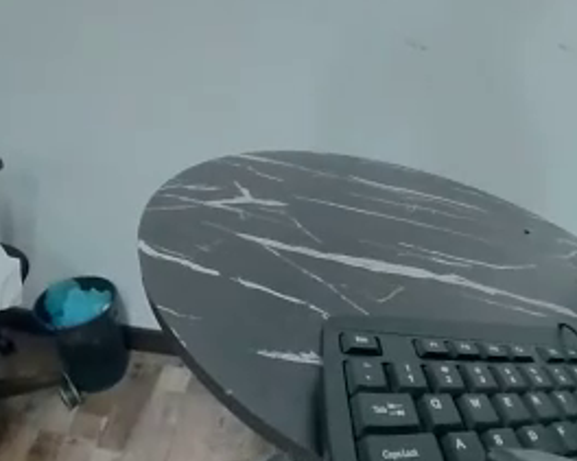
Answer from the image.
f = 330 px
Prompt: Depth estimate for the black keyboard at column 549, row 400, please. Roughly is fine.
Response: about 9 centimeters

Prompt: Can you tell how far the spot at pixel column 254, row 298 is from the camera? Roughly is fine.
Response: about 22 centimeters

Prompt: When you look at this photo, can you tell me which of the two, the spot at pixel column 418, row 359 or the spot at pixel column 464, row 282, is positioned farther away from the camera that took it?
Response: the spot at pixel column 464, row 282

